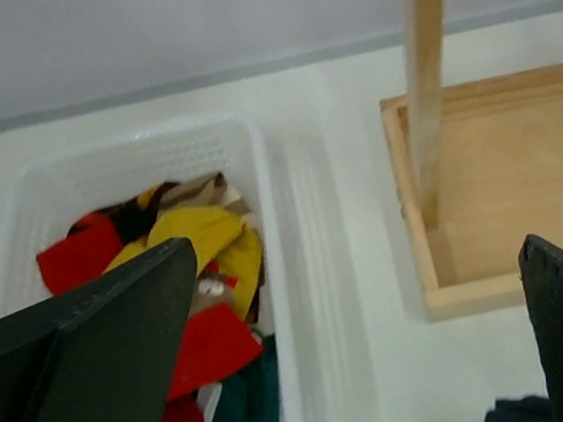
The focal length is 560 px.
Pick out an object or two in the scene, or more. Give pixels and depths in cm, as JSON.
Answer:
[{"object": "white basket", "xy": [270, 264], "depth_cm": 47.9}]

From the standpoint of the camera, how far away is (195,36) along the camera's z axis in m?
0.699

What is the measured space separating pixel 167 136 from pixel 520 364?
40.5 cm

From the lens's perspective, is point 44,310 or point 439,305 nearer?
point 44,310

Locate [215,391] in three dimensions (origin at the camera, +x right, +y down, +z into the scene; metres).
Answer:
(-0.056, 0.159, 0.511)

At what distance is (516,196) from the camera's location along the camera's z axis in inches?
21.95

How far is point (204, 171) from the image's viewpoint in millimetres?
617

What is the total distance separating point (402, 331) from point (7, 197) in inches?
16.12

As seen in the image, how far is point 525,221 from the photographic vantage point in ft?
1.782

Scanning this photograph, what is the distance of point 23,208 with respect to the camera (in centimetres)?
58.5

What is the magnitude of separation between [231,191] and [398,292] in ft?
0.676

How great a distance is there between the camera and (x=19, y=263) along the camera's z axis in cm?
56.2

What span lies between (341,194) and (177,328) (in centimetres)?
48.3

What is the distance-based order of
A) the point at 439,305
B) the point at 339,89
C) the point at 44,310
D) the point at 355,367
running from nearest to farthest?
the point at 44,310 < the point at 439,305 < the point at 355,367 < the point at 339,89

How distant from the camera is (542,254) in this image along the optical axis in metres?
0.125

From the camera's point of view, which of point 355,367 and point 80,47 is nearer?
point 355,367

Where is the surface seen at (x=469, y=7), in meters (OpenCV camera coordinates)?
(0.242, -0.262, 0.680)

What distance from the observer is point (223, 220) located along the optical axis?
1.762 feet
